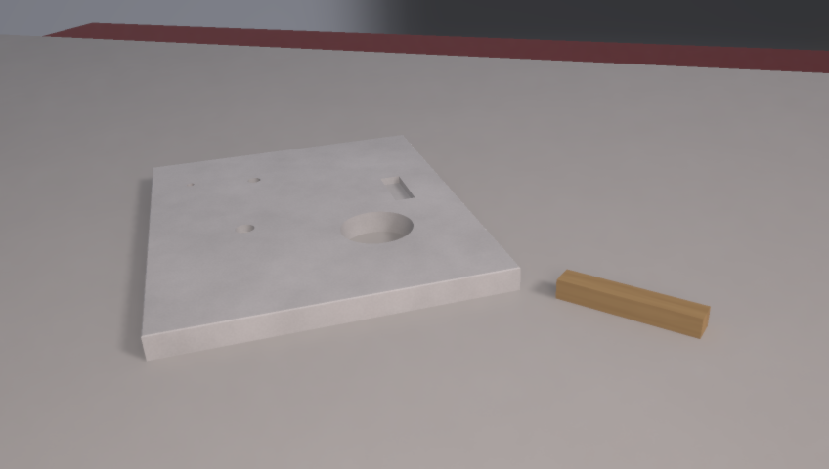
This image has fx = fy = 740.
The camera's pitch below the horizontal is 26°.
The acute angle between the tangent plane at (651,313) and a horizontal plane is 90°.
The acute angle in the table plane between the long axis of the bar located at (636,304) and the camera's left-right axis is 34°.
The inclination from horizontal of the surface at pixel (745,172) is 0°.
